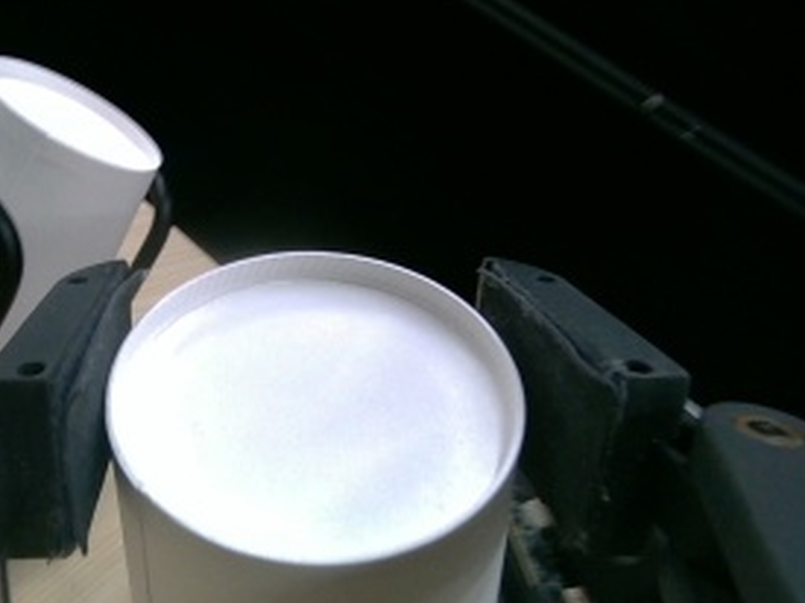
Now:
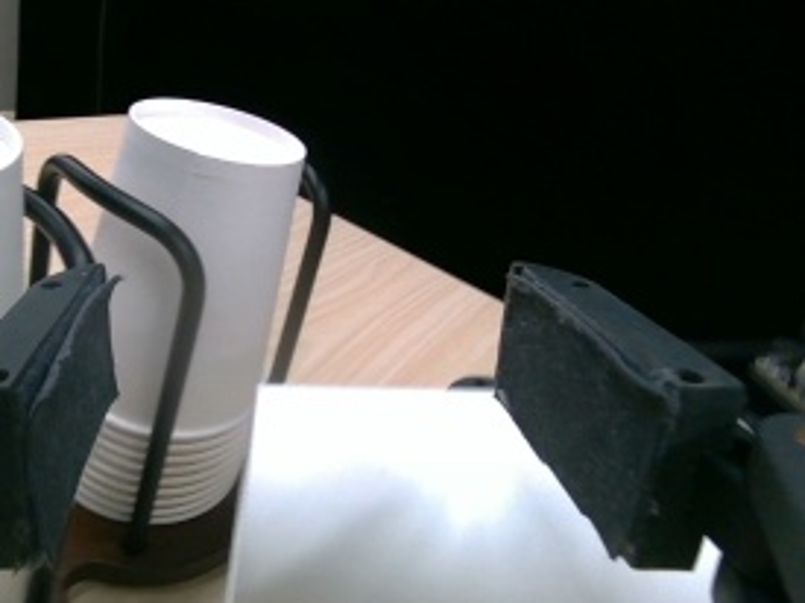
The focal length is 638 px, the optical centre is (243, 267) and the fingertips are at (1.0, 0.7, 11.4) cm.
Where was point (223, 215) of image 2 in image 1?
[59, 206]
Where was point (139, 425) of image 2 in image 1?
out of view
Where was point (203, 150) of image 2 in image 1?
[54, 133]
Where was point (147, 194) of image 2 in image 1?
out of view
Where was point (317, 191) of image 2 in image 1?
[162, 202]
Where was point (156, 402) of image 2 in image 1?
out of view
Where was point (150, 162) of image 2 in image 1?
out of view
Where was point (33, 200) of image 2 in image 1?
out of view
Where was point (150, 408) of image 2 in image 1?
out of view
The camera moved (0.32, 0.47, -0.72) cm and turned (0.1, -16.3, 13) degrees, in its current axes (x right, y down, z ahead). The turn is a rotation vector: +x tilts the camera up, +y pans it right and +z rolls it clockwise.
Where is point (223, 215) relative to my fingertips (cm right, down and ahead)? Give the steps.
Match in image 1: (59, 206)
Lens distortion: small
Corrected for the turn = (59, 206) rotated by (-0.1, 16.3, -13) degrees = (236, 231)
Shift in y = 231 - 215 = 16 px
Pixels from centre = 231 - 267 = -36 px
Depth = (focal length × move down - pixels from centre × move ahead) / shift = (638 × 0.47 - (-36) × (-0.72)) / 16 = (299.86 - 25.92) / 16 = 273.94 / 16 = 17.1 cm
Right of the camera = (x - centre x) × depth / focal length = (223 - 243) × 17.1 / 638 = -0.5 cm
Down from the camera = (y - centre y) × depth / focal length = (215 - 267) × 17.1 / 638 = -1.4 cm
Offset = (right, down, depth) - fingertips = (-0.5, -1.4, 17.1) - (1.0, 0.7, 11.4) = (-1.5, -2.1, 5.7) cm
Between the fingers? no
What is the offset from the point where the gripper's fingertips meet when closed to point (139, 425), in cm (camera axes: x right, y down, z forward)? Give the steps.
Match in image 1: out of view, so can't triangulate
Depth ≈ 20.0 cm
Right of the camera = (x - centre x) × depth / focal length = (139 - 243) × 20.0 / 638 = -3.3 cm
Down from the camera = (y - centre y) × depth / focal length = (425 - 267) × 20.0 / 638 = 5.0 cm
Offset = (right, down, depth) - fingertips = (-3.3, 5.0, 20.0) - (1.0, 0.7, 11.4) = (-4.3, 4.3, 8.6) cm
Between the fingers? no
